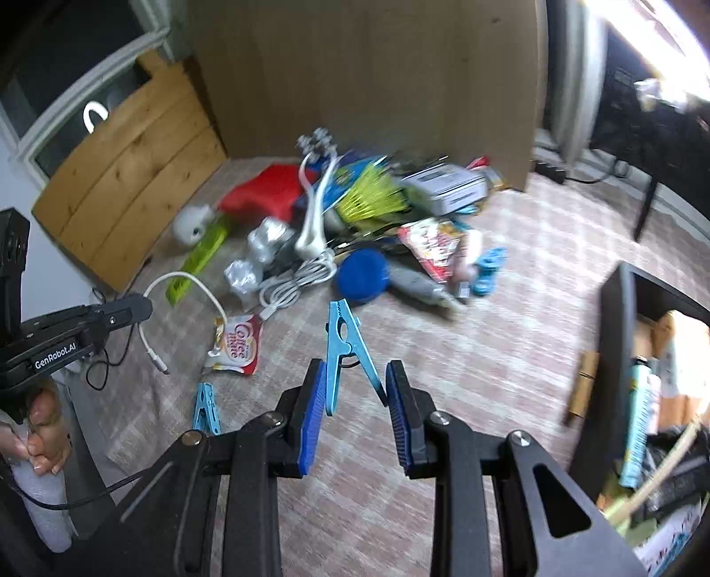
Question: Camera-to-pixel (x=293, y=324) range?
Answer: Roughly 10.1 inches from the viewpoint.

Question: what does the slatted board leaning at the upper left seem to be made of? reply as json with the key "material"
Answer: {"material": "wood"}

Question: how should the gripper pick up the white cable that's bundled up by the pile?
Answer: grip it around the coiled bundle and lift slowly so the loose parts don't snag on other stuff.

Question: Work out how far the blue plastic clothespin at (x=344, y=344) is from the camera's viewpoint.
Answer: Somewhere near 4.9 inches.

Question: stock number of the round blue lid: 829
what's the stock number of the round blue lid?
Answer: it's 829

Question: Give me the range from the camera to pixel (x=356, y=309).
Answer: I'd estimate 9.9 inches.

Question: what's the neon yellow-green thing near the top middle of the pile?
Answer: a badminton shuttlecock

